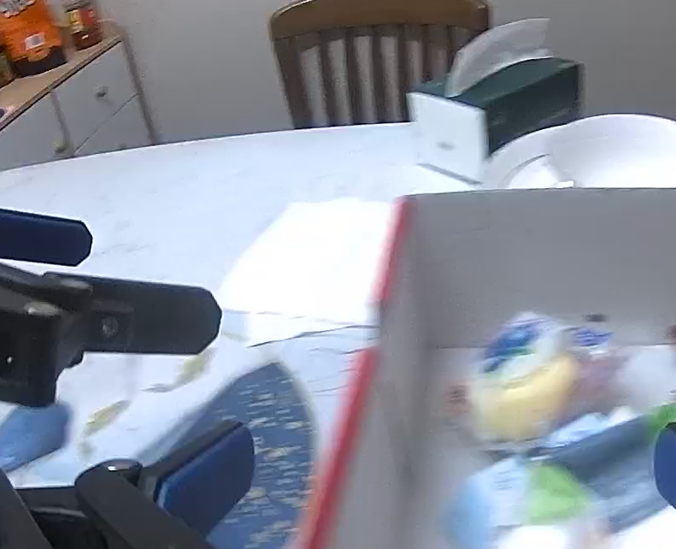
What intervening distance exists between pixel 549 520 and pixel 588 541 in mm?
20

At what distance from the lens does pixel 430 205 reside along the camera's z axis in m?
0.327

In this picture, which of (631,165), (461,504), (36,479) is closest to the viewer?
(461,504)

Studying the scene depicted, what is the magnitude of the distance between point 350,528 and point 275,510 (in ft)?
0.396

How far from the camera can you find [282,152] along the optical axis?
65.8 centimetres

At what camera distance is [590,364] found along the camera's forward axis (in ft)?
0.931

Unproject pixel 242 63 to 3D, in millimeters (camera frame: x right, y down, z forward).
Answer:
(-219, -452, 1324)

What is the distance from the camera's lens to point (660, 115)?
1206 millimetres

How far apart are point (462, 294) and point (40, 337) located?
0.277 meters

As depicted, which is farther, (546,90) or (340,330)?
(546,90)

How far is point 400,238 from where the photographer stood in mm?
311

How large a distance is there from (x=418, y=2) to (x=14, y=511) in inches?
46.68

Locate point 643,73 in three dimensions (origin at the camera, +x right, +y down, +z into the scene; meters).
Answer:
(0.616, -0.422, 1.161)

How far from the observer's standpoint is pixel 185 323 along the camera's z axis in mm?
167

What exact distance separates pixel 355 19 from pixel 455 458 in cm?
105.1

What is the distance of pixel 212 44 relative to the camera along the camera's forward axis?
51.49 inches

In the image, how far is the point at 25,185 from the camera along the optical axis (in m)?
0.755

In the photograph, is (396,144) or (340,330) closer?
(340,330)

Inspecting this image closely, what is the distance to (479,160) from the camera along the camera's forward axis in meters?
0.517

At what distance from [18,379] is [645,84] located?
4.393 ft

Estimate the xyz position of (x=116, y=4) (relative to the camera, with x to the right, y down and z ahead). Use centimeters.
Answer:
(-51.8, -59.2, 128.3)

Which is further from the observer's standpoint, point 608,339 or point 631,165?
point 631,165

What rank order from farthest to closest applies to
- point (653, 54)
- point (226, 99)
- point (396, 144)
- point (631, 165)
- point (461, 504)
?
point (226, 99), point (653, 54), point (396, 144), point (631, 165), point (461, 504)
